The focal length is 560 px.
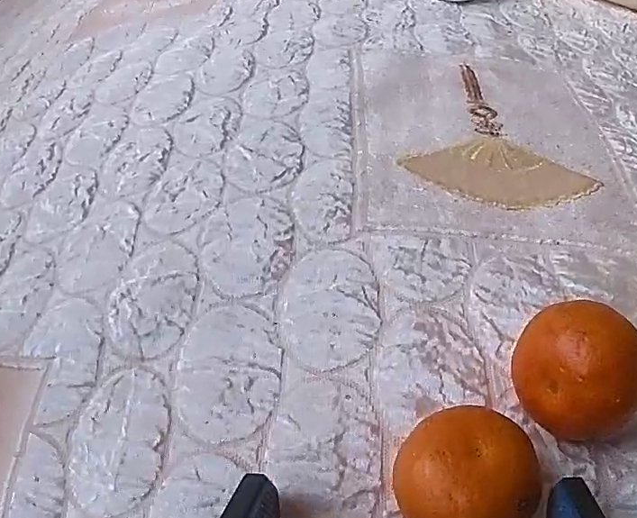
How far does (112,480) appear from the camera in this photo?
0.128m

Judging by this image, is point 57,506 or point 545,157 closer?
point 57,506

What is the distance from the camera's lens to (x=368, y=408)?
0.449 ft

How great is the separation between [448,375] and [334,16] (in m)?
0.238

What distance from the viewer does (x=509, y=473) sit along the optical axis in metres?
0.099

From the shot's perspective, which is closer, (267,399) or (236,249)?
(267,399)

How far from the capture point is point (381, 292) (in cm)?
16.2

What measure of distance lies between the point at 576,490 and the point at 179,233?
0.145 m

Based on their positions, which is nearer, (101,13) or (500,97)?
(500,97)

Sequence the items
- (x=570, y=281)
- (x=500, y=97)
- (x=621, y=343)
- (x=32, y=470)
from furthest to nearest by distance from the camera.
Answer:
1. (x=500, y=97)
2. (x=570, y=281)
3. (x=32, y=470)
4. (x=621, y=343)

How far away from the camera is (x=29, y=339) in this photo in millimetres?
162

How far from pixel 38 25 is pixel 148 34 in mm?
137

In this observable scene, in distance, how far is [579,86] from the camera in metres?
0.243

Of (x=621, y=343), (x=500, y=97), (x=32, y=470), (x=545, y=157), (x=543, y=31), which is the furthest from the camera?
(x=543, y=31)

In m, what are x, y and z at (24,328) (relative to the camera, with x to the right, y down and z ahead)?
(-0.098, 0.019, 0.165)

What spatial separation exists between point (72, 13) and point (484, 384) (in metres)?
0.403

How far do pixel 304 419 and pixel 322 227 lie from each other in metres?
0.069

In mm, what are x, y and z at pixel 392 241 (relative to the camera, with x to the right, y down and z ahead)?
(23, -6, 176)

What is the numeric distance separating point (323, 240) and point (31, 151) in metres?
0.160

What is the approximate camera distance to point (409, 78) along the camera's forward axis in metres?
0.247

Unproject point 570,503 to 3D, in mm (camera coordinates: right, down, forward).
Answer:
(49, 47, 93)

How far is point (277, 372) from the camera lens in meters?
0.146

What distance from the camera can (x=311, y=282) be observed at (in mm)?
167
